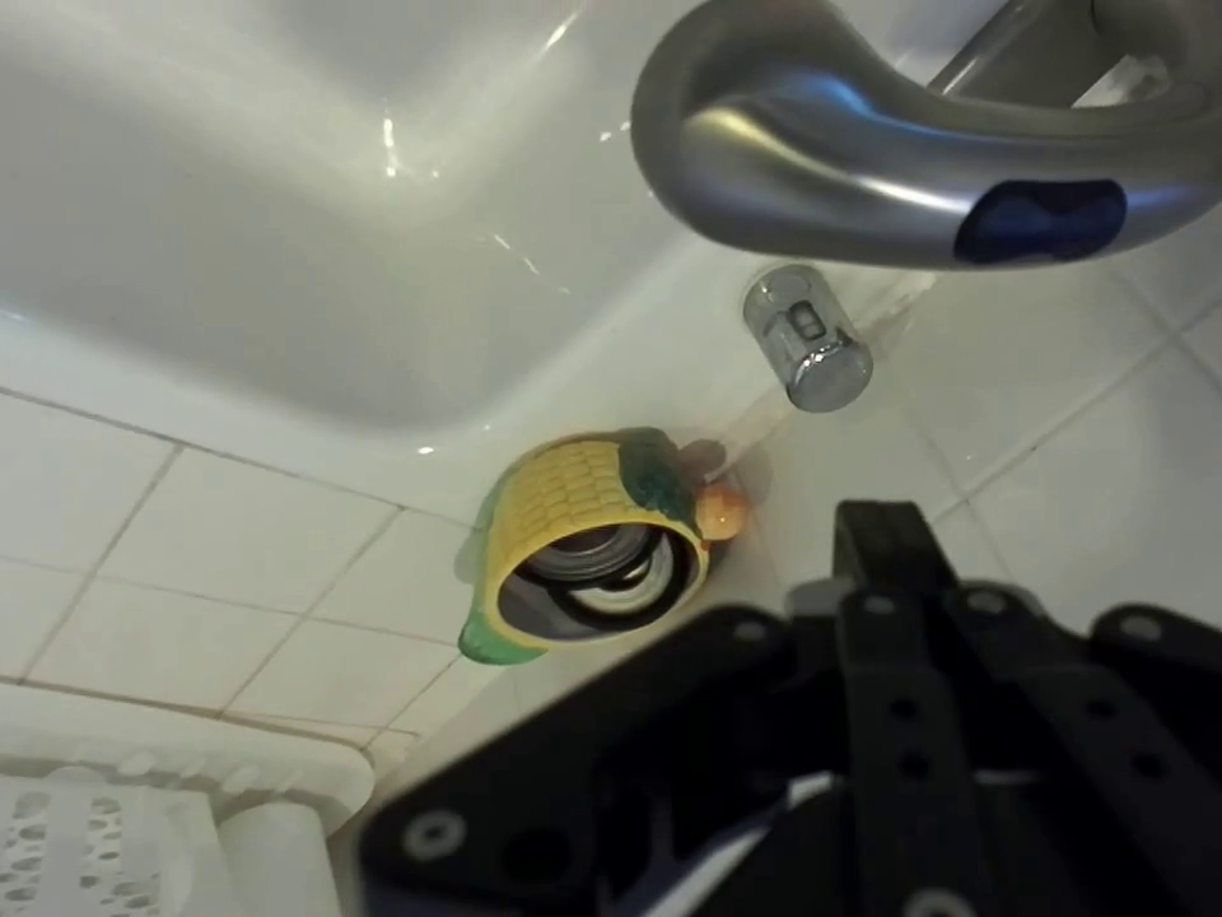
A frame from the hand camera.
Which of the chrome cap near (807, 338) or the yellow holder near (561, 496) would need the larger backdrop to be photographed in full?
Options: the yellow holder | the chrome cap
the yellow holder
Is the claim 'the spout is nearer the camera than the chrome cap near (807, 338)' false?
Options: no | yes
no
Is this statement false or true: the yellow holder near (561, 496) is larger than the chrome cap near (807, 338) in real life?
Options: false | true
true
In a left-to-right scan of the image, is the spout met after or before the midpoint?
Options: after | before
after
